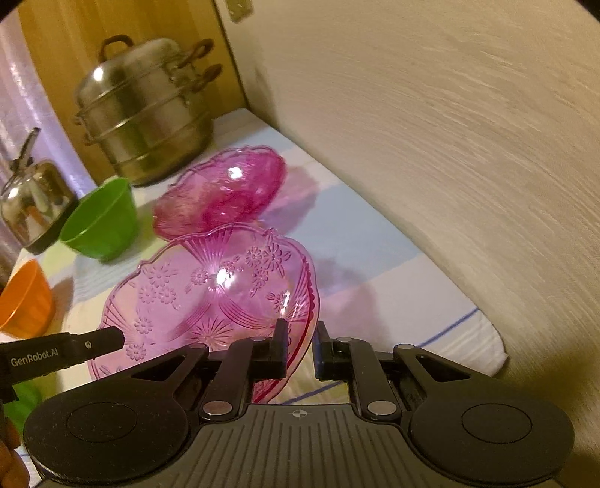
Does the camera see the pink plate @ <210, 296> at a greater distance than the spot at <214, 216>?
no
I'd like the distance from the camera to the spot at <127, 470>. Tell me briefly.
The depth is 1.3 in.
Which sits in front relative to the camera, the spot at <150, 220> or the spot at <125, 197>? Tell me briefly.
The spot at <125, 197> is nearer.
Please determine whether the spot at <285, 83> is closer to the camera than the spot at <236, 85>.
yes
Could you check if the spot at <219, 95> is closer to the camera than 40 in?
yes
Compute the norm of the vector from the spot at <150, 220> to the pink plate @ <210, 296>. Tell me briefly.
11.5 in
